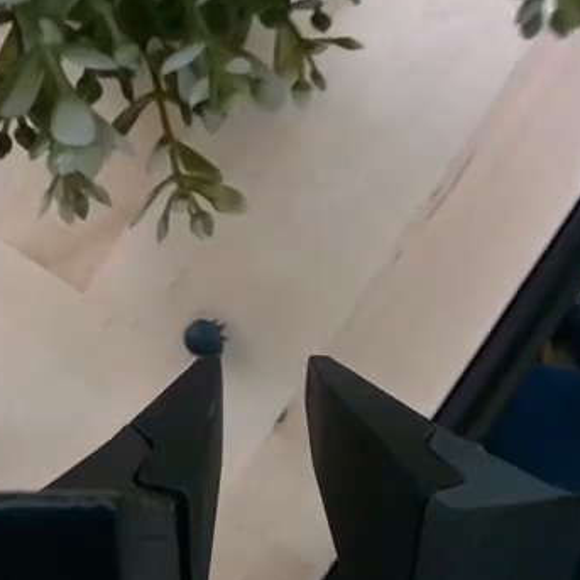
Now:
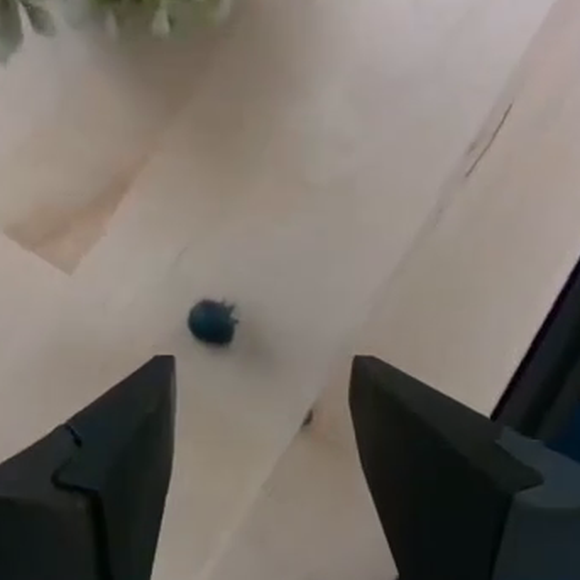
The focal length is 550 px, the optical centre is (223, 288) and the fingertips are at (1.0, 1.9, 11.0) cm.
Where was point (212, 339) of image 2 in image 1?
[204, 352]
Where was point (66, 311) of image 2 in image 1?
[78, 324]
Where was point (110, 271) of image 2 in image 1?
[117, 291]
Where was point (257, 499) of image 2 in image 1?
[237, 489]
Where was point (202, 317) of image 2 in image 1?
[196, 333]
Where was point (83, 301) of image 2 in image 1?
[93, 316]
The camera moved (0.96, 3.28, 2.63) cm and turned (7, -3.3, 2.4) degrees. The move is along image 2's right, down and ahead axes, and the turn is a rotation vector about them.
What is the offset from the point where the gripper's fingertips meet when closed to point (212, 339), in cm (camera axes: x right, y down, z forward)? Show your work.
Same point in image 1: (204, 352)
Lens distortion: small
Corrected for the turn = (204, 352) rotated by (-7, 3.3, -2.4) degrees = (240, 422)
Parallax in y = 422 - 339 = 83 px
Pixels from centre = 422 - 288 = 134 px
Depth = (focal length * move down - pixels from centre * move ahead) / parallax = (550 * 3.28 - 134 * 2.63) / 83 = (1804 - 352.42) / 83 = 1451.58 / 83 = 17.5 cm
Right of the camera = (x - centre x) * depth / focal length = (212 - 223) * 17.5 / 550 = -0.3 cm
Down from the camera = (y - centre y) * depth / focal length = (339 - 288) * 17.5 / 550 = 1.6 cm
From the fingertips = (right, down, depth) - fingertips = (-0.3, 1.6, 17.5) - (1.0, 1.9, 11.0) = (-1.3, -0.3, 6.5) cm
Between the fingers? no
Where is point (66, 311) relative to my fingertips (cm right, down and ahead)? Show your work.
Same point in image 1: (78, 324)
Lens distortion: small
Corrected for the turn = (78, 324) rotated by (-7, 3.3, -2.4) degrees = (112, 397)
Parallax in y = 397 - 311 = 86 px
Pixels from centre = 397 - 288 = 109 px
Depth = (focal length * move down - pixels from centre * move ahead) / parallax = (550 * 3.28 - 109 * 2.63) / 86 = (1804 - 286.67) / 86 = 1517.33 / 86 = 17.6 cm
Right of the camera = (x - centre x) * depth / focal length = (66 - 223) * 17.6 / 550 = -5.0 cm
Down from the camera = (y - centre y) * depth / focal length = (311 - 288) * 17.6 / 550 = 0.7 cm
From the fingertips = (right, down, depth) - fingertips = (-5.0, 0.7, 17.6) - (1.0, 1.9, 11.0) = (-6.0, -1.2, 6.6) cm
Between the fingers? no
